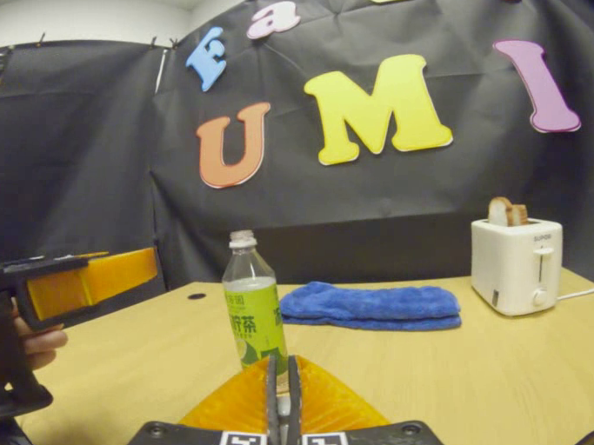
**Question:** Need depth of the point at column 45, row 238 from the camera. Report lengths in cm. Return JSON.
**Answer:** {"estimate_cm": 80.2}

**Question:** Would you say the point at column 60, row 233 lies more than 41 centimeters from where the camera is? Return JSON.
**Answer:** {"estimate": true}

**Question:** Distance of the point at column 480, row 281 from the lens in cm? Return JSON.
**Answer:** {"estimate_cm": 44.8}

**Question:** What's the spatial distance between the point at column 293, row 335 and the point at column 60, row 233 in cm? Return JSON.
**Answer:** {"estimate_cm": 107.5}

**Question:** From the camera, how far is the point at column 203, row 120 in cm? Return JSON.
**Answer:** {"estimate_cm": 94.6}

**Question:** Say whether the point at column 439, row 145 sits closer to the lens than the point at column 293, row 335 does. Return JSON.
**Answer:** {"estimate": false}

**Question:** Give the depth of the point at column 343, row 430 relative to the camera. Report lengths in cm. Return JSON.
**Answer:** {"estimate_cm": 6.7}

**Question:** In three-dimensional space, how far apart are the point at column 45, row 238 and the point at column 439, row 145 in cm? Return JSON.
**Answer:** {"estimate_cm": 141.6}

